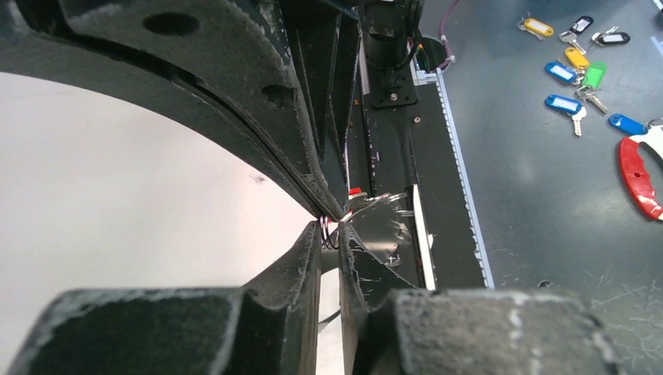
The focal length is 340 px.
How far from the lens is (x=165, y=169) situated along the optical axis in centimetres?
52.3

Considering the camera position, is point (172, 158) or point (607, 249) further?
point (172, 158)

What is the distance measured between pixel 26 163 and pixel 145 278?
1.059 feet

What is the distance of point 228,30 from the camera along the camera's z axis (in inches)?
2.10

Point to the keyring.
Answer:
(328, 233)

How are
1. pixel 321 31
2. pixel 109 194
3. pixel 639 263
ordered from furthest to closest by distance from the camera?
pixel 109 194 → pixel 639 263 → pixel 321 31

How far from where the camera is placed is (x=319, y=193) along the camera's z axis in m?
0.122

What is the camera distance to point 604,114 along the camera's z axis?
0.481 meters

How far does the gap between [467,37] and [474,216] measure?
32.5cm

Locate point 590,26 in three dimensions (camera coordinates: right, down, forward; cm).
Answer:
(42.7, -26.9, 55.2)

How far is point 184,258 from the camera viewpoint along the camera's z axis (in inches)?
18.07

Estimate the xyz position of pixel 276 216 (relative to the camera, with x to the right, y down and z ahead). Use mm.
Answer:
(-80, 38, 473)

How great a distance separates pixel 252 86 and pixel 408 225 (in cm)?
39.4

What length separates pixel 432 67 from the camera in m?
0.549

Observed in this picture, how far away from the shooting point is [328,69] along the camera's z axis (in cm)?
11.0

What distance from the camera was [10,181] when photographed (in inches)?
21.45

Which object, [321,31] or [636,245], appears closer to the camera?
[321,31]

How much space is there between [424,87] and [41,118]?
2.208 feet
